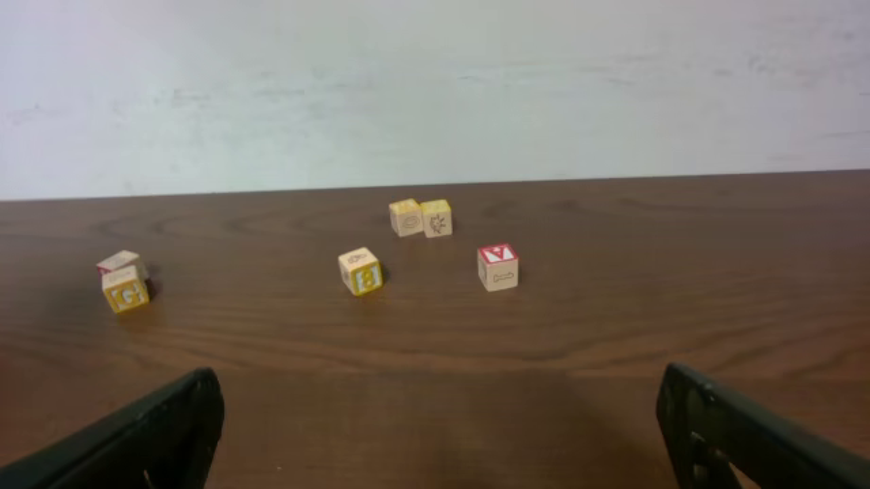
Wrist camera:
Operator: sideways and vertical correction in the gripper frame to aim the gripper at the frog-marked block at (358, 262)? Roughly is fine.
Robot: Left by 7 centimeters and down by 11 centimeters
